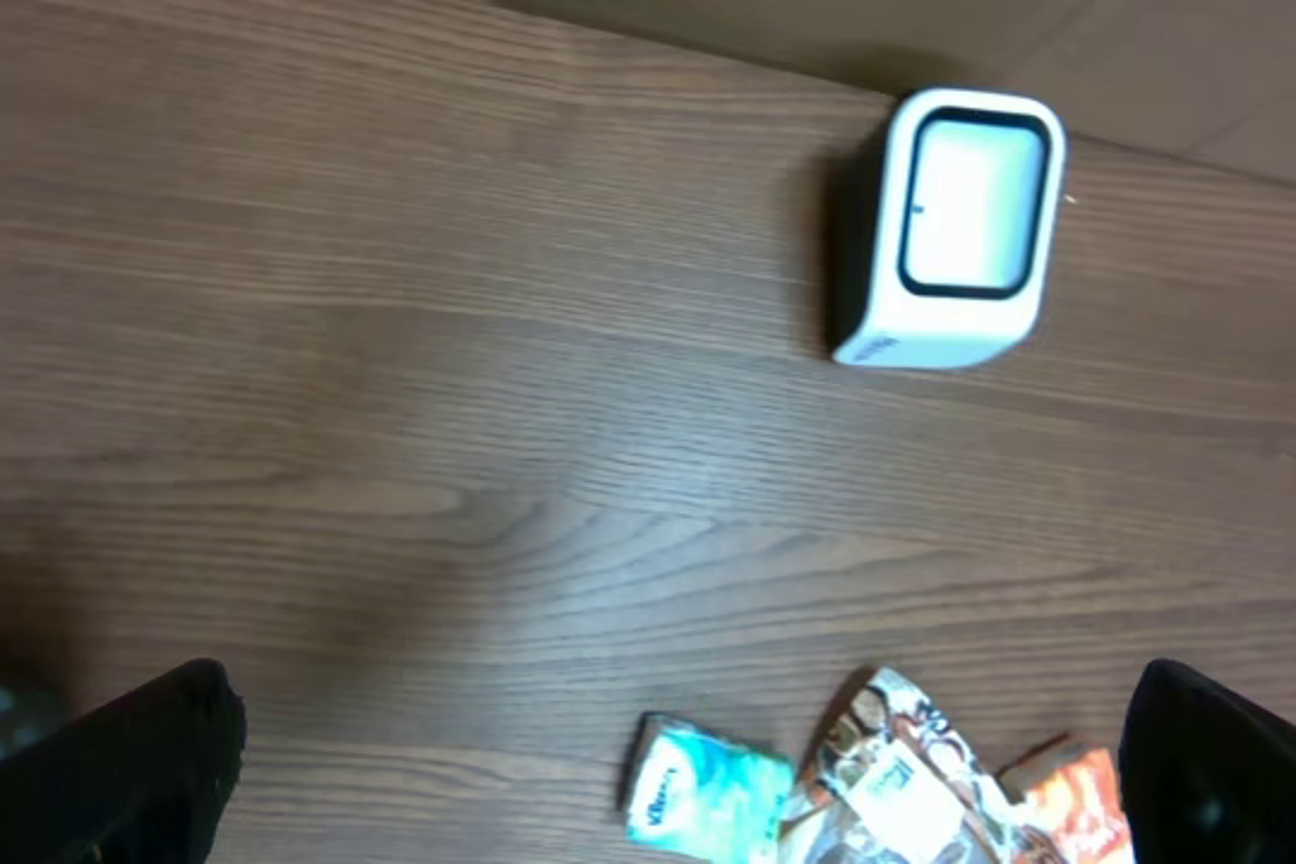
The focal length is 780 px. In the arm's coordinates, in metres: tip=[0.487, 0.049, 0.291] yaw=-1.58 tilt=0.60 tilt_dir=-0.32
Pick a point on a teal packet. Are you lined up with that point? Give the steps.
Teal packet: at (706, 783)
Spot straight below the gripper: (510, 568)
Error right in the image ≈ 0.091 m
Error up in the image ≈ -0.098 m
Image right, in the arm's axes = (cos(yaw), sin(yaw)) = (cos(-1.58), sin(-1.58)) = (-0.009, -1.000)
Image up, in the arm's axes = (-sin(yaw), cos(yaw)) = (1.000, -0.009)
Move = error right × image right + error up × image up = 0.091 × (-0.009, -1.000) + (-0.098) × (1.000, -0.009) = (-0.099, -0.090) m
Target = tip + move = (0.487, 0.049) + (-0.099, -0.090) = (0.388, -0.041) m
Length of the move = √((-0.099)² + (-0.090)²) = 0.134 m
Lined up (within 0.02 m)? 0.134 ≥ 0.02, so no
